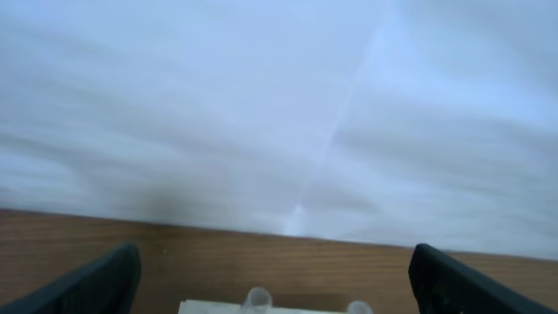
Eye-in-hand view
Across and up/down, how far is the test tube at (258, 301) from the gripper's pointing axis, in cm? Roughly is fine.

left by 2 cm / down by 14 cm

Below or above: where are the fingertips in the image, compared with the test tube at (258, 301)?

above

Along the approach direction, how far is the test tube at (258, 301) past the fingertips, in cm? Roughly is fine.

8 cm

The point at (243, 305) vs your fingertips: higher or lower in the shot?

lower

